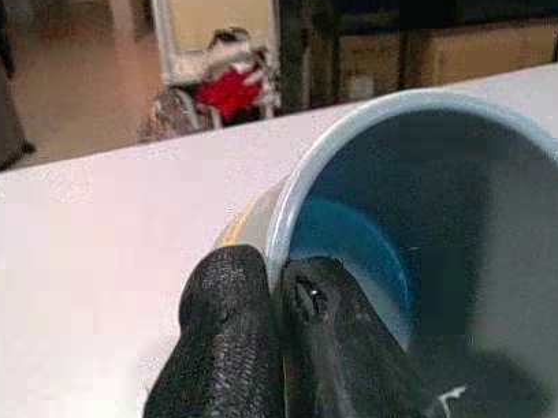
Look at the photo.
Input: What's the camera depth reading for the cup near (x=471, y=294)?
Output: Approximately 142 mm.
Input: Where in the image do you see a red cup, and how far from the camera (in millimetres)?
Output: I can't tell, because I don't see any red cup.
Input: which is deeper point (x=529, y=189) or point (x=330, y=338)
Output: Point (x=529, y=189).
